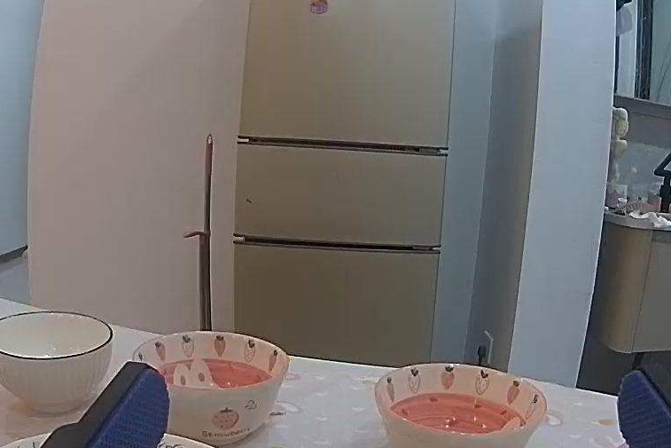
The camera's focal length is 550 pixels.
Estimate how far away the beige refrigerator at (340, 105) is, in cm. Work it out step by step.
True size ≈ 50.9 cm
Endpoints: (242, 98), (449, 113)
Size in pixels = √((449 − 242)² + (113 − 98)²) = 208 px
Depth = focal length × true size / size in pixels = 550 × 50.9 / 208 = 134.6 cm
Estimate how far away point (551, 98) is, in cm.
142.7
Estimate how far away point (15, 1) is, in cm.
280.6
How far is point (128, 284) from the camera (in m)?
1.751
